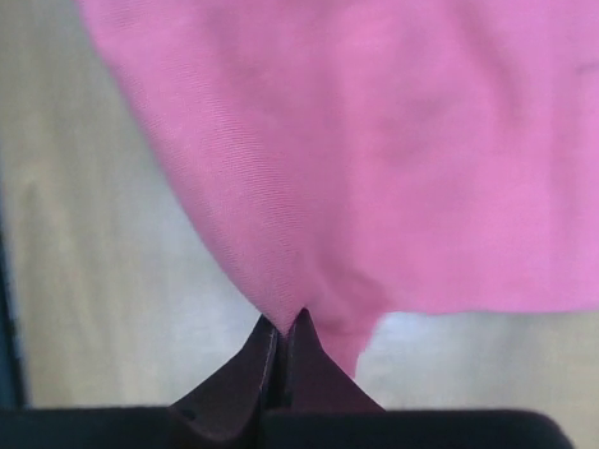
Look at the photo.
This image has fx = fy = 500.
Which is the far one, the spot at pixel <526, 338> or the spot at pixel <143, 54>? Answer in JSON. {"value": "spot at pixel <526, 338>"}
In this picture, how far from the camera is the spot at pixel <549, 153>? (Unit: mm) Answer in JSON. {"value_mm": 221}
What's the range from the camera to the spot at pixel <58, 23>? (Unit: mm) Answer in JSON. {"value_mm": 231}
